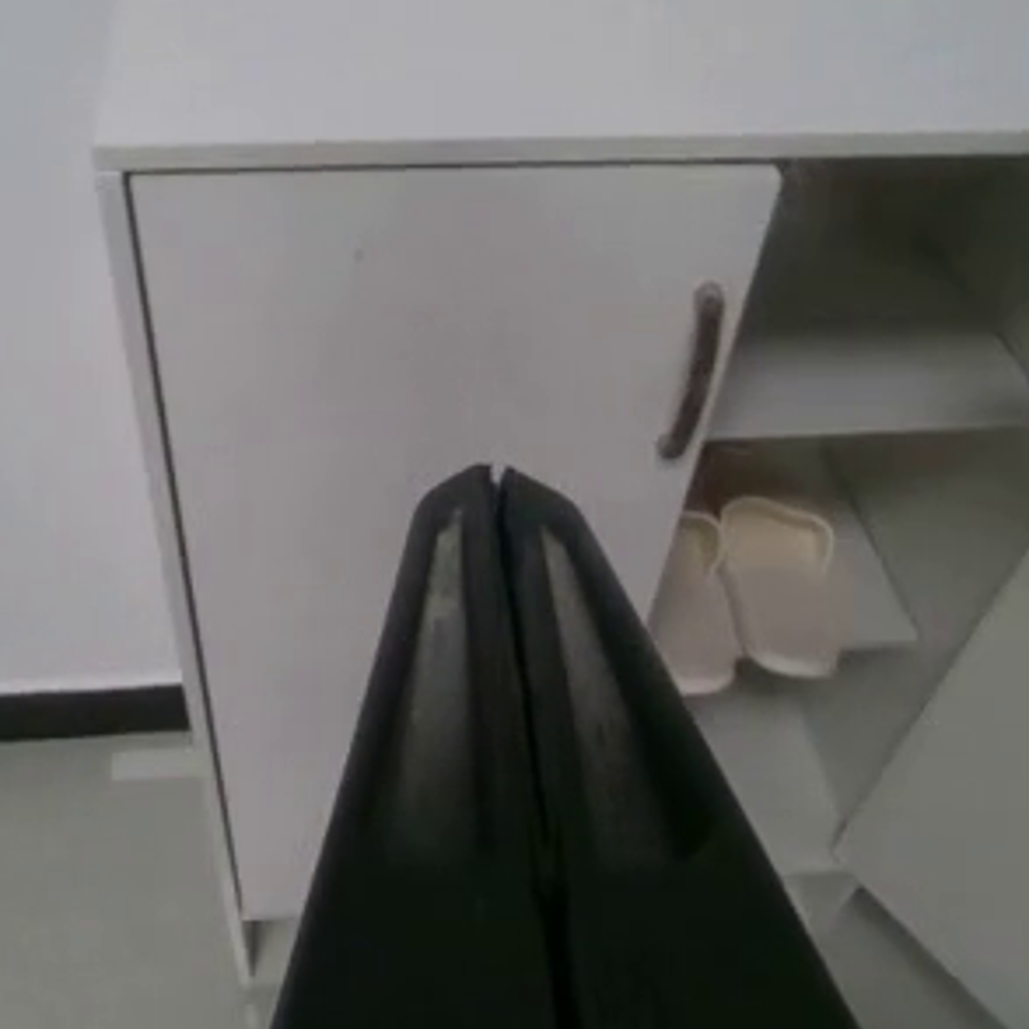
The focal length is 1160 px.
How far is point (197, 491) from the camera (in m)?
0.49
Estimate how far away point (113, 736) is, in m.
1.09
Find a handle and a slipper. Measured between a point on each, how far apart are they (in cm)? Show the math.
Handle: at (673, 442), depth ≈ 49.7 cm
Slipper: at (775, 530), depth ≈ 81.9 cm
Offset across the image ≈ 15.1 cm
Depth offset = 81.9 − 49.7 = 32.2 cm
Total distance = √(offset across the image² + depth offset²) = √(15.1² + 32.2²) = 35.6 cm
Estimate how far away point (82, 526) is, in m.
0.89
